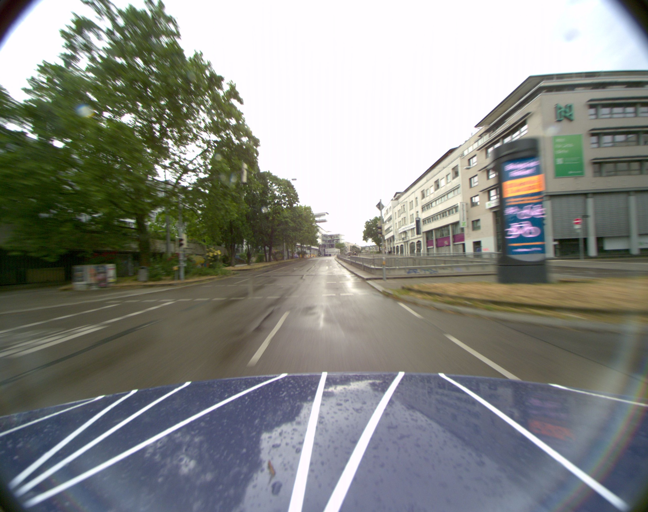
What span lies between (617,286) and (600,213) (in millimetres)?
25999

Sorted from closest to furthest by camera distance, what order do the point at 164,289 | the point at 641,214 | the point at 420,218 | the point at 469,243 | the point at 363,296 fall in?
the point at 363,296
the point at 164,289
the point at 641,214
the point at 469,243
the point at 420,218

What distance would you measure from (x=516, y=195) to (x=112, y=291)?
19593mm

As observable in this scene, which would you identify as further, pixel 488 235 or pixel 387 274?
pixel 488 235

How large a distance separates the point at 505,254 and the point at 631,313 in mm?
3436

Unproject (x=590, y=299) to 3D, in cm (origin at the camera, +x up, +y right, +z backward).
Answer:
(-99, 653, -560)

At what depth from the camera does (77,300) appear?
397 inches

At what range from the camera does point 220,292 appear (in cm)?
1142

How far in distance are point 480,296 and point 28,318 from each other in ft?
45.4

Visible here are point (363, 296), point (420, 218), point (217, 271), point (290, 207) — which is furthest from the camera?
point (420, 218)

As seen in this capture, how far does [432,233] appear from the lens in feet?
172

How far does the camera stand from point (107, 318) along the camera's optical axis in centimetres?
694

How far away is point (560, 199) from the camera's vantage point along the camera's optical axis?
2360 cm

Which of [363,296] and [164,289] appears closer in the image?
[363,296]

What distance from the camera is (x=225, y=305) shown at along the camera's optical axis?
323 inches

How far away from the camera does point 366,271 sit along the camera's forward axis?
59.3 ft

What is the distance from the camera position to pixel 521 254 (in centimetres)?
774

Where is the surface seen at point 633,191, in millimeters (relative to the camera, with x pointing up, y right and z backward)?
(6823, 31623, -23357)

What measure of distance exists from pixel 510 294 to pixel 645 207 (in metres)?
33.0

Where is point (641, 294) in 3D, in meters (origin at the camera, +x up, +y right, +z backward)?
(-0.92, 8.10, -5.82)

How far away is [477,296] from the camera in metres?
6.51

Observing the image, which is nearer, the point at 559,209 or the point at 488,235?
the point at 559,209

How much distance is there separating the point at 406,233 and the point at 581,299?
61321 millimetres
